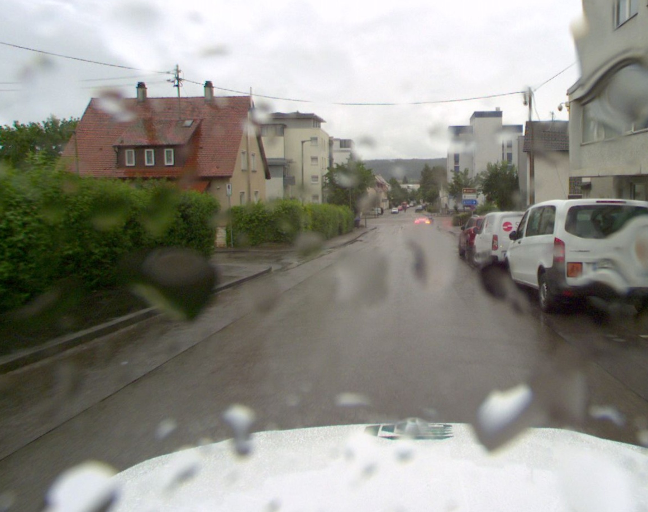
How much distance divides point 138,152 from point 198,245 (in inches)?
766

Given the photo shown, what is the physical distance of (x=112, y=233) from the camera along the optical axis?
1131cm

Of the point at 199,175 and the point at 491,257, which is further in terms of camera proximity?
the point at 199,175

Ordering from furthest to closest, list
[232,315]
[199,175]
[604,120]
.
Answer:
[199,175]
[604,120]
[232,315]

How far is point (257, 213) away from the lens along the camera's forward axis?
29.6 m

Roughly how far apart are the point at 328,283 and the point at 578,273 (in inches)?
259

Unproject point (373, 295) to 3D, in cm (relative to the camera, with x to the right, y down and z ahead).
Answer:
(107, 78, 1099)

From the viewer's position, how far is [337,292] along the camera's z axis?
1166 centimetres

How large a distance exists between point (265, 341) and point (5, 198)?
464cm

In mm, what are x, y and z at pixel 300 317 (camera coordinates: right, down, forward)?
(-304, 964, 8892)

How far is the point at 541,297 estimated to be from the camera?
851 cm

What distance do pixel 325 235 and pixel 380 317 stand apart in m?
30.2

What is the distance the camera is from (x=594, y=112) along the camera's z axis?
23.2m

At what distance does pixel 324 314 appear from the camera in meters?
9.11

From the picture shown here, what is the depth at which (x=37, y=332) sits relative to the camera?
376 inches

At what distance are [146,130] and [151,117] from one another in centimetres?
223

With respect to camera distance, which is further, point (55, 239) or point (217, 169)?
point (217, 169)

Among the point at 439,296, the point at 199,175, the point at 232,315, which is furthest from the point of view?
the point at 199,175

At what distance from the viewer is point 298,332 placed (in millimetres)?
7722

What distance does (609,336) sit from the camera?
25.7 feet

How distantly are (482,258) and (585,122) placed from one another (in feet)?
40.7

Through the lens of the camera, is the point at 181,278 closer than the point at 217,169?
Yes

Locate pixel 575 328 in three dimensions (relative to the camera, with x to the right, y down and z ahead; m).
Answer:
(3.91, 1.12, 8.01)
